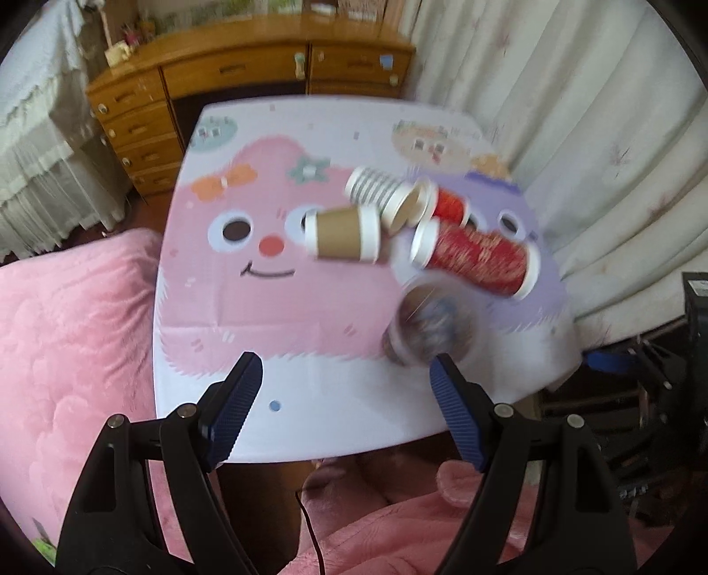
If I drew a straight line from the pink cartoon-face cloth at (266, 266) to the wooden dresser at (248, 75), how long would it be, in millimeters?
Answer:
871 mm
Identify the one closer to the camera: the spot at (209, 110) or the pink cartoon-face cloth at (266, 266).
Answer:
the pink cartoon-face cloth at (266, 266)
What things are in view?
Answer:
In view are several cups on a table with a cartoon-print cover, a wooden desk with drawers, pale curtains, pink plush fabric, and black gripper fingers.
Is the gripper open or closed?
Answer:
The gripper is open.
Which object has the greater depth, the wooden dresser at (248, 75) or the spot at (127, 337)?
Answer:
the wooden dresser at (248, 75)
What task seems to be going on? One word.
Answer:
Tidying
